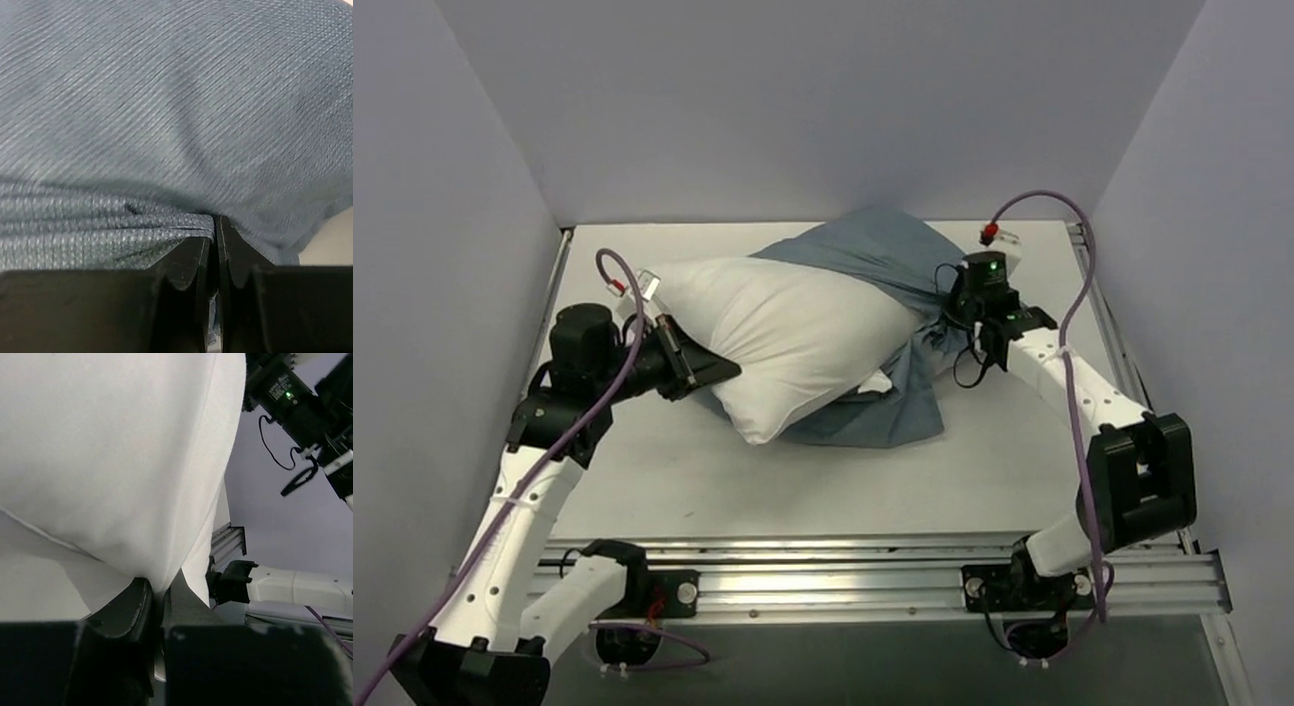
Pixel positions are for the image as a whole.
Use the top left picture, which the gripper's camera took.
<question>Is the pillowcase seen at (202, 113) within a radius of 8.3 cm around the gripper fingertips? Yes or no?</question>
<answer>Yes</answer>
